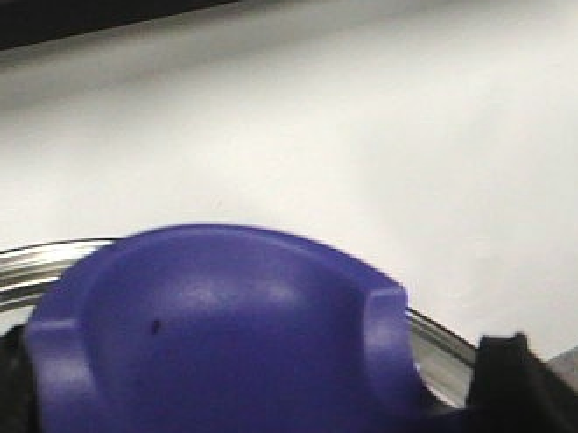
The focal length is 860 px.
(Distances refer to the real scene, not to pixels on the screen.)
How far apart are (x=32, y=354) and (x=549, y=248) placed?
478 millimetres

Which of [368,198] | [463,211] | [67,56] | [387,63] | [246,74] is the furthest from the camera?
[463,211]

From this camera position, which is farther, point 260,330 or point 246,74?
point 246,74

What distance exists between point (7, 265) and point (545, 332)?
17.81 inches

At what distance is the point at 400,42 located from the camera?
0.417 metres

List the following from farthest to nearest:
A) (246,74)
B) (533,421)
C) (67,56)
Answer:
(246,74) > (67,56) > (533,421)

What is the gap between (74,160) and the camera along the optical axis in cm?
35.4

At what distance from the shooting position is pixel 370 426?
12.2 centimetres

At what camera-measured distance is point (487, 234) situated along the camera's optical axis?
0.506m

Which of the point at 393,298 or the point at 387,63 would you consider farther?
the point at 387,63

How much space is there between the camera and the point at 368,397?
12.5 cm

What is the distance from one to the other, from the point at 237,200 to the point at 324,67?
0.245 ft

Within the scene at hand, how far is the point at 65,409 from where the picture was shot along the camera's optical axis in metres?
0.104

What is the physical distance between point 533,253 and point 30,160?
0.319 m

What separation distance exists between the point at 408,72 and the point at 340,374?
0.318m

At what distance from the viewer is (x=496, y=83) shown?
1.511ft

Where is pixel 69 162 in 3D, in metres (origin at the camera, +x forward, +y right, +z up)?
(0.354, -0.091, 0.022)

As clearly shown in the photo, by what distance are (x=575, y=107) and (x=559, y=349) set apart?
0.178 m

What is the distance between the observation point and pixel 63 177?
355mm

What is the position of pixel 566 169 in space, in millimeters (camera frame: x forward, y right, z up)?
(518, 165, 29)

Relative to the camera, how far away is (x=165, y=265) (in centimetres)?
13.0

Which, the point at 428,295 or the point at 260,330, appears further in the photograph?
the point at 428,295

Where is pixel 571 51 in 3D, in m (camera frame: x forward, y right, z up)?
(0.480, 0.157, 0.092)
